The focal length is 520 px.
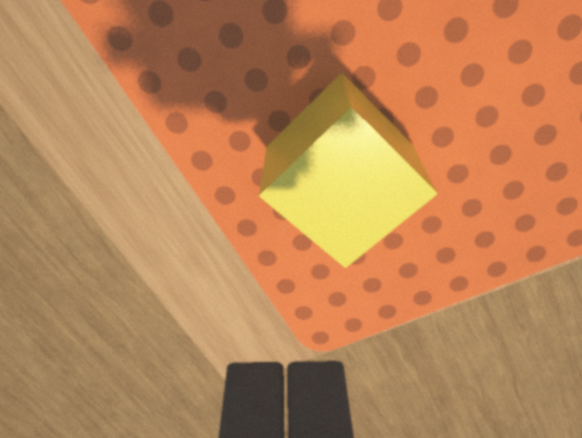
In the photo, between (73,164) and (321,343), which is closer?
(73,164)

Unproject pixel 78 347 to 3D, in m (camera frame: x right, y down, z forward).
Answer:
(-0.471, 0.285, 1.145)

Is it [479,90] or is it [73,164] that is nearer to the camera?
[479,90]

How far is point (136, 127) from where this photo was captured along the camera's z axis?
0.777 ft

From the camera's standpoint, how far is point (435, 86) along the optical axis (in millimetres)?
225

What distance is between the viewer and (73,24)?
0.215 meters

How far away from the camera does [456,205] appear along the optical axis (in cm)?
25.4

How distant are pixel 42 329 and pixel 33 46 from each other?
41.07 inches

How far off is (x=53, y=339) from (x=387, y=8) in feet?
3.725

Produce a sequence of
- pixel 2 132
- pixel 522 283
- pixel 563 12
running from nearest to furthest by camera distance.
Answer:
pixel 563 12, pixel 2 132, pixel 522 283

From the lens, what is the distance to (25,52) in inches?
8.69

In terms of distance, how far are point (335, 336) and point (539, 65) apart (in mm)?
174

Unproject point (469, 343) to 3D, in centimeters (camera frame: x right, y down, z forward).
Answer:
(39.0, 27.0, 112.4)

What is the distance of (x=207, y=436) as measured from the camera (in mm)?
1289

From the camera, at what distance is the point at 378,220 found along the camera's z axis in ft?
0.668

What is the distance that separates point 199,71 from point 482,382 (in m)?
1.158

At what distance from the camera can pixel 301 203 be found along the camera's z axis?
20.0cm
